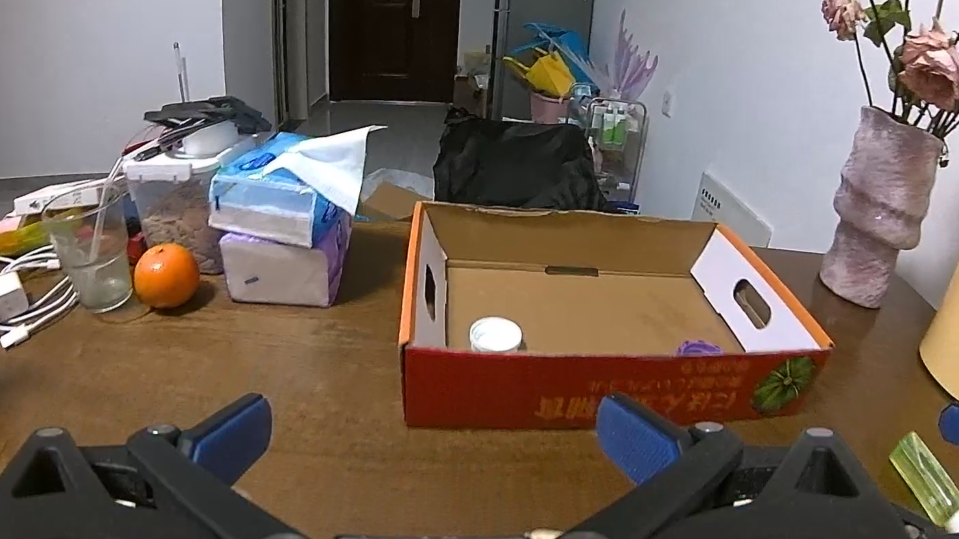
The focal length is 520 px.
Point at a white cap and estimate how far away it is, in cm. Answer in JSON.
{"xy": [495, 334], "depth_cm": 40.0}
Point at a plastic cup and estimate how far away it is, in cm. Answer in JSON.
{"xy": [89, 253], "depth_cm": 39.9}
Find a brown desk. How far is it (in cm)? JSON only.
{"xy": [300, 363], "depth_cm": 38.5}
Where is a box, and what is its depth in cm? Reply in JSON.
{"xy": [610, 321], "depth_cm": 45.2}
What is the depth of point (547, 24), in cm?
265.1
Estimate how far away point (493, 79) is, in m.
2.951
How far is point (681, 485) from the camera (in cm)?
7.2
